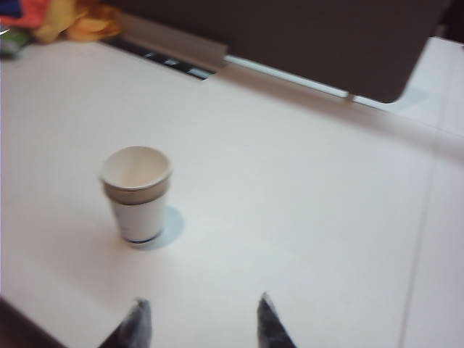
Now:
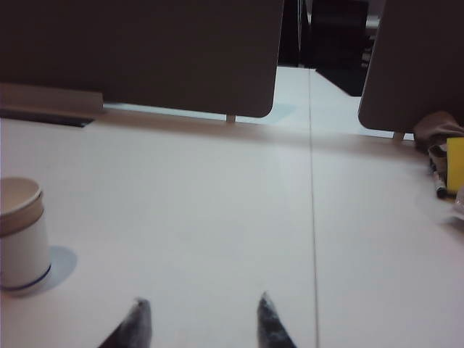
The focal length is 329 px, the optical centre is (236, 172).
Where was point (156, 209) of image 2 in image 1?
[259, 191]
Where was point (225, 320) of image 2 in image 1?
[308, 332]
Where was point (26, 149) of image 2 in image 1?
[152, 95]
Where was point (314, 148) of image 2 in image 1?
[440, 155]
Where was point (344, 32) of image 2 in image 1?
out of view
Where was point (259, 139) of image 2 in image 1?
[377, 130]
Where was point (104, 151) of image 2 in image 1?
[219, 112]
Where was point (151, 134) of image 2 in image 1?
[264, 100]
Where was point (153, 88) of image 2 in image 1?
[277, 49]
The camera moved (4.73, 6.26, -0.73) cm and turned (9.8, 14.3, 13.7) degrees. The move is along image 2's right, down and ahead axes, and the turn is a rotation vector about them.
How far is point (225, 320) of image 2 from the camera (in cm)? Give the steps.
Match in image 1: (308, 332)
Lens distortion: small
With the camera's turn undone = (308, 332) rotated by (-9.8, -14.3, -13.7) degrees = (273, 386)
Parallax in y = 386 - 320 = 66 px
Pixels from centre = 386 - 172 = 214 px
Depth = (focal length * move down - pixels from centre * move ahead) / parallax = (329 * 6.26 - 214 * (-0.73)) / 66 = (2059.54 - (-156.22)) / 66 = 2215.76 / 66 = 33.6 cm
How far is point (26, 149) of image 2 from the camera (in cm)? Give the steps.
Match in image 1: (152, 95)
Lens distortion: small
With the camera's turn undone = (152, 95) rotated by (-9.8, -14.3, -13.7) degrees = (49, 181)
Parallax in y = 181 - 149 = 32 px
Pixels from centre = 181 - 172 = 9 px
Depth = (focal length * move down - pixels from centre * move ahead) / parallax = (329 * 6.26 - 9 * (-0.73)) / 32 = (2059.54 - (-6.57)) / 32 = 2066.11 / 32 = 64.6 cm
